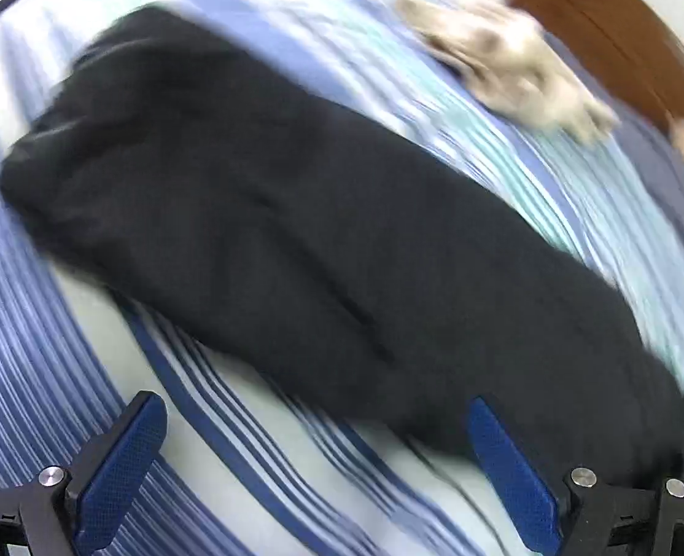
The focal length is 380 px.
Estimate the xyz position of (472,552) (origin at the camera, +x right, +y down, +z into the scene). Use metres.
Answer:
(0.063, 0.125, 0.135)

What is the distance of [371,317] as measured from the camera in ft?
0.487

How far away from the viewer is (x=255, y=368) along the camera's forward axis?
129 mm

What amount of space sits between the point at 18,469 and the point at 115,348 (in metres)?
0.055

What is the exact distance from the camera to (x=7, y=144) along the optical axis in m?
0.108

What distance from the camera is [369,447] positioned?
14.0cm

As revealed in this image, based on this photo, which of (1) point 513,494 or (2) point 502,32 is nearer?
(1) point 513,494

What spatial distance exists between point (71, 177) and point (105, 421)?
8.9cm

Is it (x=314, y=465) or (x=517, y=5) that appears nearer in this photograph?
(x=314, y=465)

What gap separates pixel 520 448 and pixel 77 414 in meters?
0.129

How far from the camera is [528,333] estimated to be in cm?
18.9

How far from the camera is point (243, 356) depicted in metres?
0.126

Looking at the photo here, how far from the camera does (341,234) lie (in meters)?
0.154

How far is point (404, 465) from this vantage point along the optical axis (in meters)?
0.144

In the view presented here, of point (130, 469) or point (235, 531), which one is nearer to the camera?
point (130, 469)

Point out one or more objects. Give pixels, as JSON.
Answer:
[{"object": "outstretched sleeve", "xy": [257, 234]}]

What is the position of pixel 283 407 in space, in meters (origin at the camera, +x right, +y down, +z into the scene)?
(-0.021, 0.047, 0.132)

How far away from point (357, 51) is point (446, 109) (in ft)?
0.301
